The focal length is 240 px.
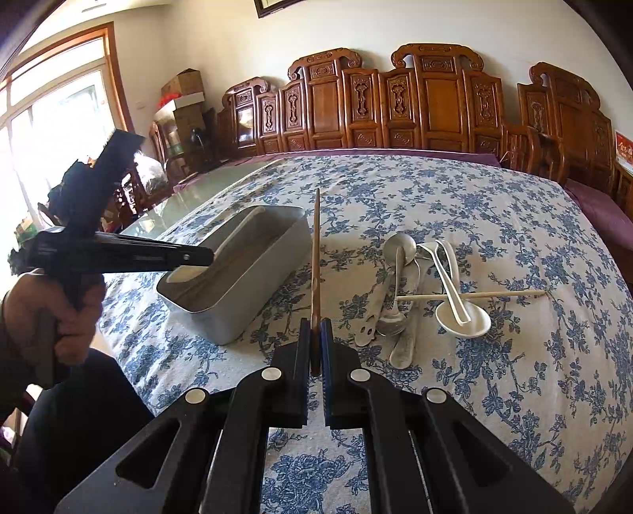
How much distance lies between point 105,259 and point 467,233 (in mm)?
412

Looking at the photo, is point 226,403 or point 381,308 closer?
point 226,403

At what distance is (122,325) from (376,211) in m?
0.468

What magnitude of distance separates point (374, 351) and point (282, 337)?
0.092 metres

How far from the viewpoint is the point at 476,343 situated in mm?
181

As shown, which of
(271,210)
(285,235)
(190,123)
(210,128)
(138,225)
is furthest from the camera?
(210,128)

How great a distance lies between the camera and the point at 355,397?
2.80 inches

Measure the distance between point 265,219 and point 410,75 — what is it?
126.7cm

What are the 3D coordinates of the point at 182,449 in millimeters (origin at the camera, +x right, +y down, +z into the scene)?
(-34, 47, 42)

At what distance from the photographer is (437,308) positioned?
8.09 inches

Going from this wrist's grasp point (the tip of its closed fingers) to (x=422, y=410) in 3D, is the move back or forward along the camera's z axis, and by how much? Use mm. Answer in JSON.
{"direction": "back", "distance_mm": 67}

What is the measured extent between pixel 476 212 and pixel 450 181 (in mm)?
154

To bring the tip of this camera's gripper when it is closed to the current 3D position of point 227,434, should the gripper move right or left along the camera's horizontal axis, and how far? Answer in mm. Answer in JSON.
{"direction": "left", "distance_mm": 24}

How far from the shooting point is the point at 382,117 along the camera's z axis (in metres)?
1.147

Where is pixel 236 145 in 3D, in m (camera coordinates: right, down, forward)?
(-0.648, -1.004, 1.767)

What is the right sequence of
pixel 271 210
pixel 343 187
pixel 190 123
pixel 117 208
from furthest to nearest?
1. pixel 190 123
2. pixel 117 208
3. pixel 343 187
4. pixel 271 210

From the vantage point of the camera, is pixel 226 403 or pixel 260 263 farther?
pixel 260 263

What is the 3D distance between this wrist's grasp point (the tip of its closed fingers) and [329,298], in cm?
13.9

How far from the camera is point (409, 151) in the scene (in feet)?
3.543

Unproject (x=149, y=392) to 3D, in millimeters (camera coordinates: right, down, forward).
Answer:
(-182, 138, 196)

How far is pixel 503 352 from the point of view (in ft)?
0.538

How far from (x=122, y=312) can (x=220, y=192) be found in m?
0.478

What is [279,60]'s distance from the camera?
124.4 centimetres

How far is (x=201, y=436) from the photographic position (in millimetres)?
52

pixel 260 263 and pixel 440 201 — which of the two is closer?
pixel 260 263

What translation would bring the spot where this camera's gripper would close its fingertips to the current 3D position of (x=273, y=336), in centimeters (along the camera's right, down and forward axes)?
(-4.3, 3.5, 11.0)

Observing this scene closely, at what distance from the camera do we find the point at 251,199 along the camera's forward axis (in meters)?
0.560
